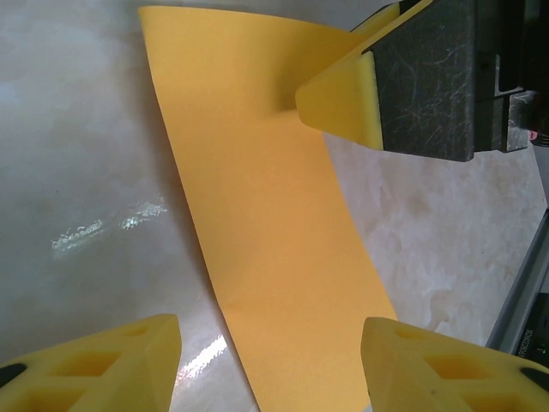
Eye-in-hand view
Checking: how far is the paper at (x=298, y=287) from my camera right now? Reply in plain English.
Maybe 6.3 in.
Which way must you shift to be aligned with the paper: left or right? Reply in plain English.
Confirmed: right.
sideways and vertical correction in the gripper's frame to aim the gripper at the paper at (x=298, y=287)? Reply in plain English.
Go 0.5 in right and 1.3 in down.
